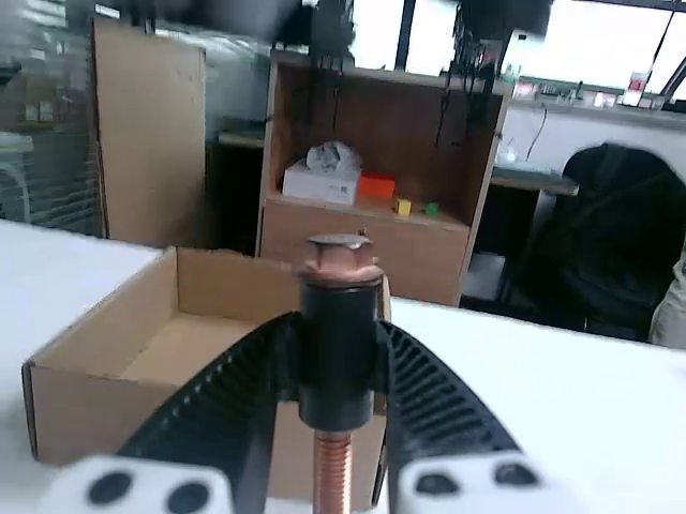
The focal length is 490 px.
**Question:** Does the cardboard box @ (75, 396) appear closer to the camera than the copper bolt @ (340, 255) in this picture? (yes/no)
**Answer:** no

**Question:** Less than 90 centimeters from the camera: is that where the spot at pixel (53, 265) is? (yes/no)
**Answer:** yes

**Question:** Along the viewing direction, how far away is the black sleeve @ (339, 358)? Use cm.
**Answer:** Depth: 12 centimeters.

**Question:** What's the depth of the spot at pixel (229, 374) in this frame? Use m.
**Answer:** Estimated at 0.10 meters.

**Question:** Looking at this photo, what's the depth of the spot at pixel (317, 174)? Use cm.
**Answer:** It's 110 centimeters away.

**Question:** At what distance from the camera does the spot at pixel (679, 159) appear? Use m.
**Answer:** Roughly 1.53 meters from the viewpoint.

